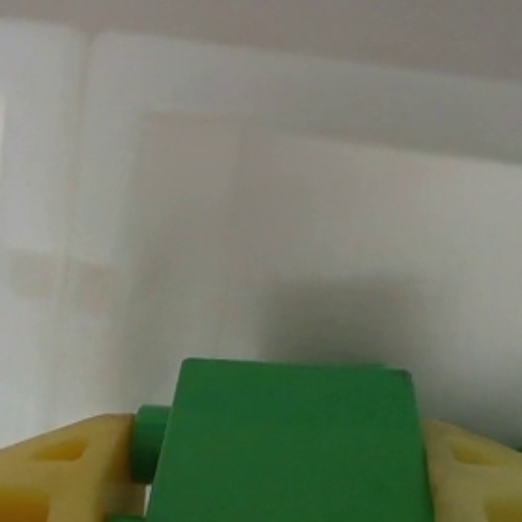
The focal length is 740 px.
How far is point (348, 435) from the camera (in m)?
0.082
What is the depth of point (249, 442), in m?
0.081
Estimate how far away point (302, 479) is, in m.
0.076
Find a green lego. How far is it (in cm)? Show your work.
Location: (281, 504)
Edges: (150, 501), (431, 501)
Apparent size = 431 - 150 = 281 px
Actual size ≈ 2.8 cm
Distance from the camera = focal length × actual size / apparent size = 740 × 2.8 / 281 = 7.4 cm
